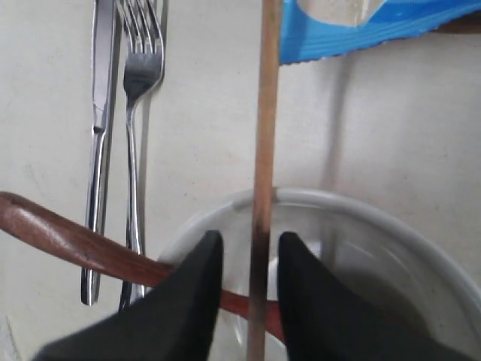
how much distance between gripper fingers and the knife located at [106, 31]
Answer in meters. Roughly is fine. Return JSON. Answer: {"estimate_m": 0.16}
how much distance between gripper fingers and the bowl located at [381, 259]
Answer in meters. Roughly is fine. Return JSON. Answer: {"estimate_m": 0.07}
